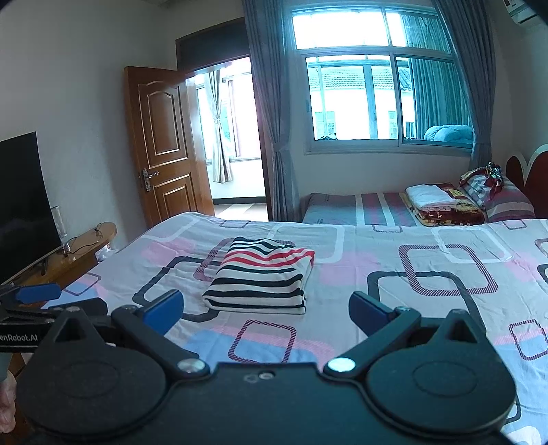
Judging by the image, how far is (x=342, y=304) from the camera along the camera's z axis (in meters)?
0.511

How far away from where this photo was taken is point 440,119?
8.193 feet

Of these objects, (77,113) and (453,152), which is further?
(453,152)

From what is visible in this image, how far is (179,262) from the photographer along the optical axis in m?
0.728

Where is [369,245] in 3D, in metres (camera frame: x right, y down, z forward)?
(0.294, 0.033, 0.719)

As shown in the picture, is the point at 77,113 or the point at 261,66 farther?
the point at 261,66

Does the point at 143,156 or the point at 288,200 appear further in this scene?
the point at 288,200

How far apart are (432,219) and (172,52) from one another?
8.977 ft

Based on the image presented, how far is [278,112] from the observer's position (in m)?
1.912

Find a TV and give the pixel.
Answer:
(24, 202)

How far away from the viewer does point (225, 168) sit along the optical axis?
3.820m

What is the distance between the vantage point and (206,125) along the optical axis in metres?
3.679

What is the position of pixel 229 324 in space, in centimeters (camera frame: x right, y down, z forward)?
(-8.3, 18.1, 48.6)

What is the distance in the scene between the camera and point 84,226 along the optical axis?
144.5 centimetres

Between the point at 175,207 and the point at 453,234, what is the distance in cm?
213.6

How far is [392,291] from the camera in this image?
1.697 feet

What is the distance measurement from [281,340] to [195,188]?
227.9 cm

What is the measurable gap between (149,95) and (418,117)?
304.9 centimetres

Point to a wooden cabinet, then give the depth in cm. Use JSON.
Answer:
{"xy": [79, 248], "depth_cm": 118.3}
